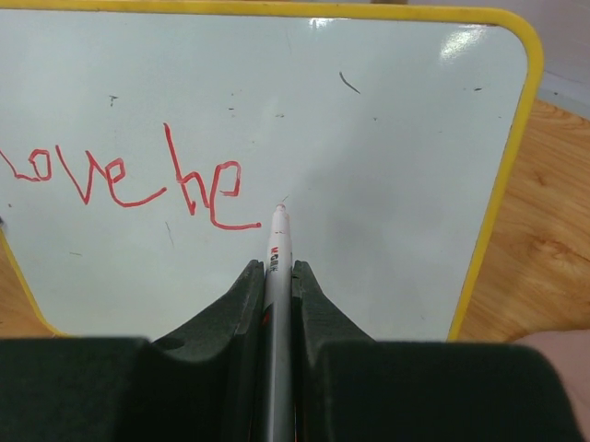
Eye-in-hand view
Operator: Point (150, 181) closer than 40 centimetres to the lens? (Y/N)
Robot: Y
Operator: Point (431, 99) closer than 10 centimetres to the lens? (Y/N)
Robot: N
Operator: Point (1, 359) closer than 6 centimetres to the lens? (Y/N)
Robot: Y
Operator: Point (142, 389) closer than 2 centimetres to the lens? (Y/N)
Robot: N
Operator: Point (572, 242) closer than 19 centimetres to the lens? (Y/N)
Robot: N
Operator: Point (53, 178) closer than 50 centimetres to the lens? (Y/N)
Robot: Y
